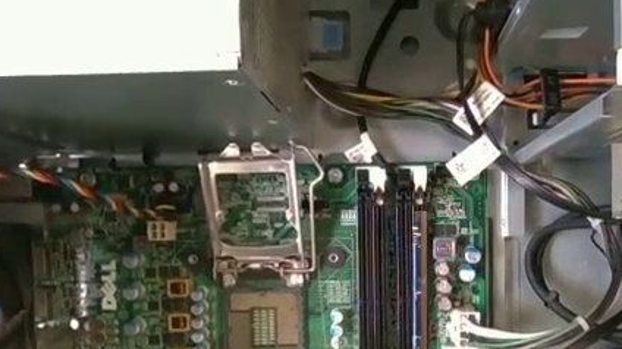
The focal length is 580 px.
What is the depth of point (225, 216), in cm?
30.8
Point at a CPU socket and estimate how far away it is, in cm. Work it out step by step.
Pixel: (263, 326)
Edges: (228, 327), (302, 327)
Size in pixels = 302 − 228 = 74 px
Actual size ≈ 4.0 cm
Distance from the camera = focal length × actual size ÷ size in pixels = 580 × 4.0 ÷ 74 = 31.4 cm
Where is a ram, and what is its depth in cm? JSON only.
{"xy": [420, 295], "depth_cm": 30.1}
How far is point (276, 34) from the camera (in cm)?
22.1
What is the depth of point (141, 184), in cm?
30.7
